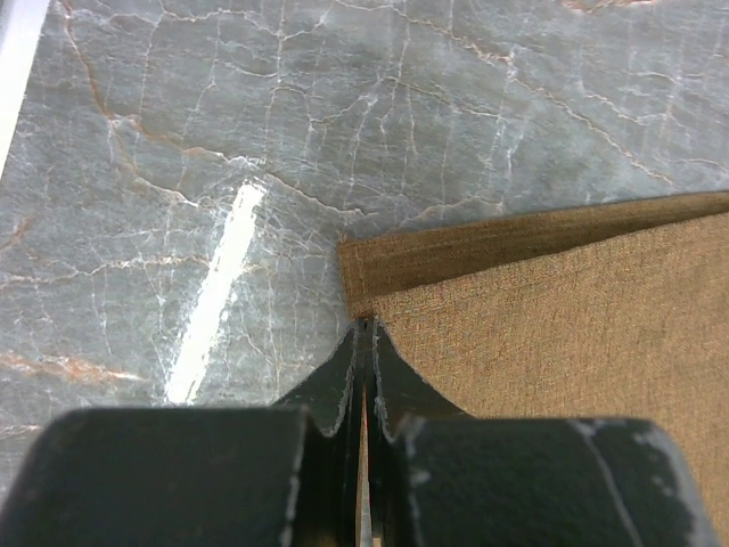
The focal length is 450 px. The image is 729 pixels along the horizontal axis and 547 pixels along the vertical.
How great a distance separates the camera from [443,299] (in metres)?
0.192

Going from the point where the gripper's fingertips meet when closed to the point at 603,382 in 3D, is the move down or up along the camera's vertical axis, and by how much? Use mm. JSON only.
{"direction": "down", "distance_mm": 34}

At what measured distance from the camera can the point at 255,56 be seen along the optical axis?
0.534 ft

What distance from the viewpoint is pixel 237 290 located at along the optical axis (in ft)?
0.603

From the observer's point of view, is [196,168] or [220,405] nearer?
[196,168]

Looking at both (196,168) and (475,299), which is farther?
(475,299)

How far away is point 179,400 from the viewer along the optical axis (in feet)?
0.631

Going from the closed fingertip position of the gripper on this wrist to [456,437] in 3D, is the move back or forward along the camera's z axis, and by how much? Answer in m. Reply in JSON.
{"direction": "back", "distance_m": 0.116}

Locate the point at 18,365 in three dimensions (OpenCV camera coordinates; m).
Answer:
(-0.143, 0.036, 0.179)

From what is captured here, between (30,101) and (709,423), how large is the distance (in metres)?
0.340

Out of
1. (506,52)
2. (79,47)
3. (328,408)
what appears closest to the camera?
(328,408)

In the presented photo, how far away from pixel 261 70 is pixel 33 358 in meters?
0.147

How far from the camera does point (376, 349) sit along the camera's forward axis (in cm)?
11.4

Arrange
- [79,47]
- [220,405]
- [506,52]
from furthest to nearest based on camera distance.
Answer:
[220,405] > [506,52] > [79,47]

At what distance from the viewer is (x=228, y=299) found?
184 mm

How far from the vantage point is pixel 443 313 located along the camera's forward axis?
0.194 metres

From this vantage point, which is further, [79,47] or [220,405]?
[220,405]

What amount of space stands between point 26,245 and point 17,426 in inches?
3.10

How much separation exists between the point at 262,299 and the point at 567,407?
0.507 feet

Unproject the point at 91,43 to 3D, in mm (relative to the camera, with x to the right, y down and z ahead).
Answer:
(-98, -81, 155)

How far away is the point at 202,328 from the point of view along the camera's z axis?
0.610 ft

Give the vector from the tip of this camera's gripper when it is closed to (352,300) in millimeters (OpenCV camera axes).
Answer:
(-6, -8, 38)

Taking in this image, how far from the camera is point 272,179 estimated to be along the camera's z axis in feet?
0.573

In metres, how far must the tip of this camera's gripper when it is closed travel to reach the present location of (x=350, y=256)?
0.044

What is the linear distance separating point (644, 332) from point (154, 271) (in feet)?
0.732

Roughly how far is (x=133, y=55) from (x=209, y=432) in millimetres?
169

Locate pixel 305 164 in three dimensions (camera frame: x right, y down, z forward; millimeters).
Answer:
(-26, -43, 175)
